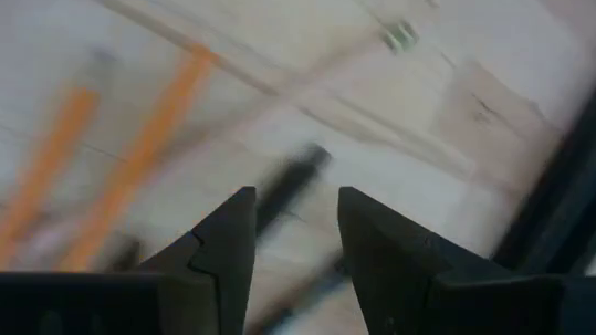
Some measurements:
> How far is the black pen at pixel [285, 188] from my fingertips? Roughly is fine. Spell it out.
Five centimetres
